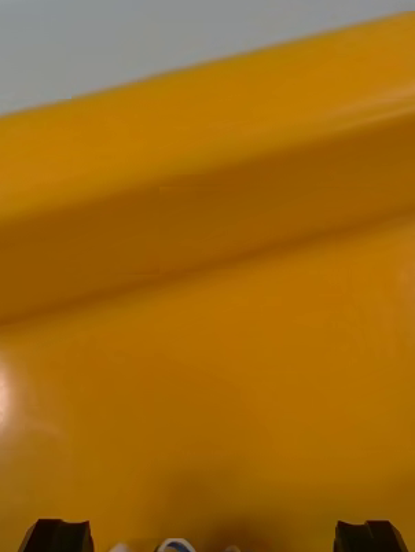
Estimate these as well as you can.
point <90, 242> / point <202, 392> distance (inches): 2
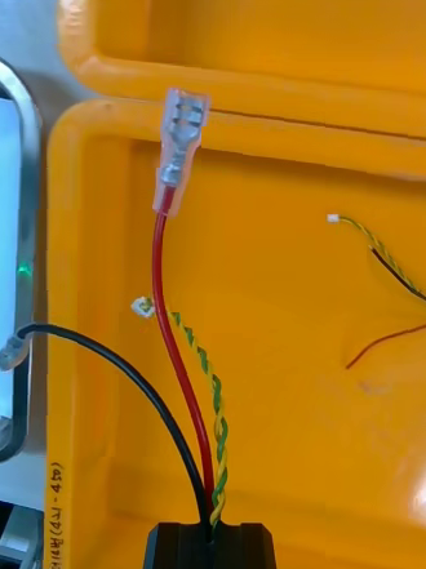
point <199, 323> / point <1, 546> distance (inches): 21
